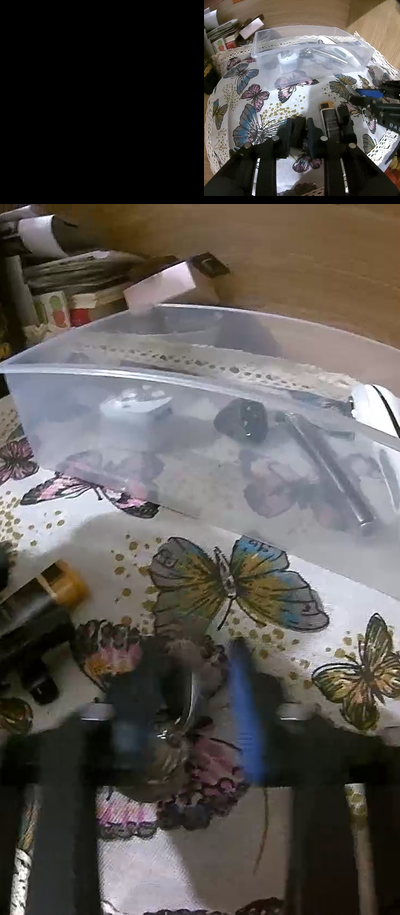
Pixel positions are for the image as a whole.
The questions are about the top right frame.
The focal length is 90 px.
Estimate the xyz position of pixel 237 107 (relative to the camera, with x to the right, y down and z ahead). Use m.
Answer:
(-0.110, 0.016, 0.130)

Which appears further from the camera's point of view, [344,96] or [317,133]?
[344,96]

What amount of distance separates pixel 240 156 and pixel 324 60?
0.168m

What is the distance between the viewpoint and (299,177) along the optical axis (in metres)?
0.082

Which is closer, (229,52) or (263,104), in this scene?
(263,104)

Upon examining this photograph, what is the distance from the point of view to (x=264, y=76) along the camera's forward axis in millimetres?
126

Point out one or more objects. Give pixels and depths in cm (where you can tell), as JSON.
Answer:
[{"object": "small black block", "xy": [299, 129], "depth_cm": 11.2}, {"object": "clear plastic box", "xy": [312, 60]}]

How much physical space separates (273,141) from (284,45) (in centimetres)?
28.2

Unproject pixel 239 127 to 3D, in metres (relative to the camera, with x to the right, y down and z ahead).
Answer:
(-0.093, 0.045, 0.111)

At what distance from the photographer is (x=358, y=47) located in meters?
0.136

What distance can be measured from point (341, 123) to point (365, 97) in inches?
2.43

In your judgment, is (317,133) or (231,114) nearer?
(317,133)

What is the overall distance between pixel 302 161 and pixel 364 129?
10.8cm

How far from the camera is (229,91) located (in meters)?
0.147

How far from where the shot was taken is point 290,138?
8.4 centimetres

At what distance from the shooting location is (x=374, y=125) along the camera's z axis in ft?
0.407

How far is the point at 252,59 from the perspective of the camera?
207 millimetres

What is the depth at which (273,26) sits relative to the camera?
0.855 feet
